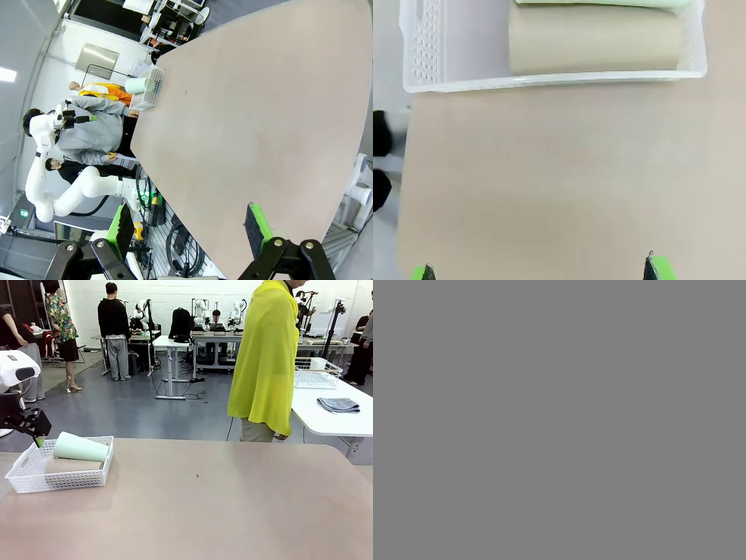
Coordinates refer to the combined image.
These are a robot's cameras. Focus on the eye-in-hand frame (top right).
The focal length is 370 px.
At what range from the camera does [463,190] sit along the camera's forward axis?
0.415 metres

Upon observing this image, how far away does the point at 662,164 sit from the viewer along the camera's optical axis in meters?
0.400

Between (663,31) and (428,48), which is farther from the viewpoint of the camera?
(428,48)

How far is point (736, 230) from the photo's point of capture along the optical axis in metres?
0.391

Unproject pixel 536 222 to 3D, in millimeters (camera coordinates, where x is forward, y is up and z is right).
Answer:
(408, -91, -25)

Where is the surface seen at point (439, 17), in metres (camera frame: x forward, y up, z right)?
(0.424, 0.152, -0.143)

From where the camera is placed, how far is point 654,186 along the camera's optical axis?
15.75 inches

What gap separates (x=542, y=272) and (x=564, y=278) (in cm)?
2.6

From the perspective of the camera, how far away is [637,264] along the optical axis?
399 millimetres

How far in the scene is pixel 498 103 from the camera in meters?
0.415

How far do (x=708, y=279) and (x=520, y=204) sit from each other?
236 millimetres

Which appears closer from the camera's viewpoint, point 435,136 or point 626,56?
point 626,56

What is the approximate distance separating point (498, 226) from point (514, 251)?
0.034 m

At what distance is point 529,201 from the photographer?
1.343ft

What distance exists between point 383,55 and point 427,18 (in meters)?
1.084

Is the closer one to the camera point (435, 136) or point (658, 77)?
point (658, 77)

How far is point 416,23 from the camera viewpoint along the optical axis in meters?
0.421
